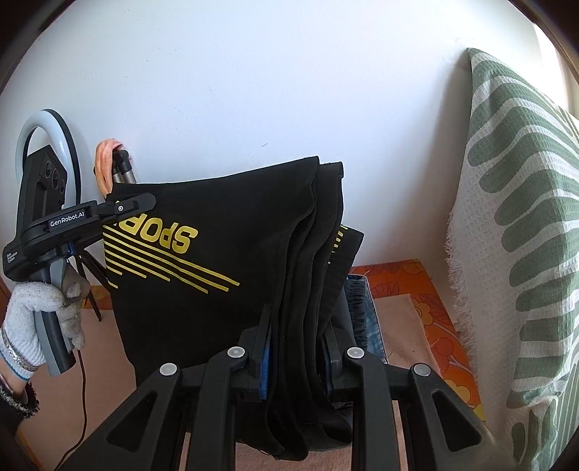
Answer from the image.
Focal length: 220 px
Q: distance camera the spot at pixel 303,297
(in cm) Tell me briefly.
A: Depth: 9.6 centimetres.
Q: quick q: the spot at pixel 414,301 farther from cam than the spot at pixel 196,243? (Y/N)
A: Y
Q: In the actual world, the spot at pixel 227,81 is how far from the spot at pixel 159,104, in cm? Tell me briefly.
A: 11.1 centimetres or so.
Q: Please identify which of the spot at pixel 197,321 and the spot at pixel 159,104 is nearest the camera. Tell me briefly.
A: the spot at pixel 197,321
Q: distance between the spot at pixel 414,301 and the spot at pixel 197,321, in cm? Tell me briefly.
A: Around 33.6 centimetres.
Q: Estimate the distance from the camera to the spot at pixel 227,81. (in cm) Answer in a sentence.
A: Its depth is about 23.3 centimetres.
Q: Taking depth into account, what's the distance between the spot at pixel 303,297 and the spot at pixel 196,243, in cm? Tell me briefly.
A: Best guess: 13.1 centimetres.
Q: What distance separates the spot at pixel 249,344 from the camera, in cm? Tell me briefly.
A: Looks like 8.4 centimetres.
